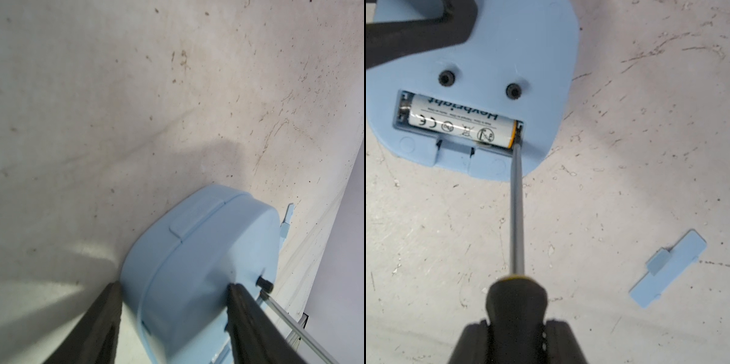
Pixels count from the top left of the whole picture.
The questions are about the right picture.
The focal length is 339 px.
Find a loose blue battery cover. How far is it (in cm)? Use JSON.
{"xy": [668, 269], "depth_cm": 22.2}
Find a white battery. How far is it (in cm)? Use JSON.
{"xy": [460, 119], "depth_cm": 15.4}
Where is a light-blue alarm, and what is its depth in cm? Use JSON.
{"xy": [506, 11], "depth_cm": 14.4}
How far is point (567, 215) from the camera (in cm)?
20.9
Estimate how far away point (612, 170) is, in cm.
20.5
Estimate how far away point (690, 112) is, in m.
0.201
